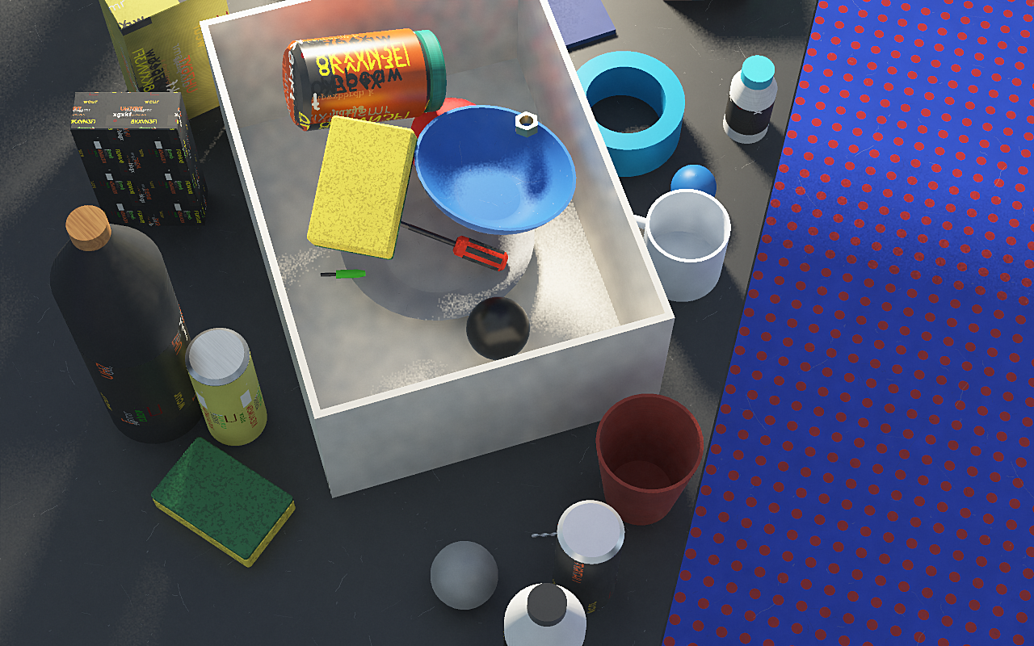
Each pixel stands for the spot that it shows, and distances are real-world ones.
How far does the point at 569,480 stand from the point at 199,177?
44.2 cm

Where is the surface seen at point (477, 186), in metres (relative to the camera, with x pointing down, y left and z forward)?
(-0.121, 0.036, 1.561)

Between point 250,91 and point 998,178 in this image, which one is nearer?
point 250,91

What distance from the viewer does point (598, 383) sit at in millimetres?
1489

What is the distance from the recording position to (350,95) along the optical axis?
4.964 ft

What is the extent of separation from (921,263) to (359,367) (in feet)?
4.080

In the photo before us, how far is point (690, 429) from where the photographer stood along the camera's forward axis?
4.779ft

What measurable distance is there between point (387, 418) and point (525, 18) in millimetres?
442

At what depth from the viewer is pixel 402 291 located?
1607 mm

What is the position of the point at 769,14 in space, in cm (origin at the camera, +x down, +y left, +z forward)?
(-31.0, -25.4, 176.9)

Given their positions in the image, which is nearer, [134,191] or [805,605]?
[134,191]

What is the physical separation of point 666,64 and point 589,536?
1.862 feet

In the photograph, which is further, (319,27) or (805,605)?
(805,605)

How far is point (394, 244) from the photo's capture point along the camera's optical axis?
1.506 metres

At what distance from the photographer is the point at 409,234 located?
1640 millimetres

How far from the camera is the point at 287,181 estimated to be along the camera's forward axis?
1.669 m

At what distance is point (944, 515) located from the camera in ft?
7.871

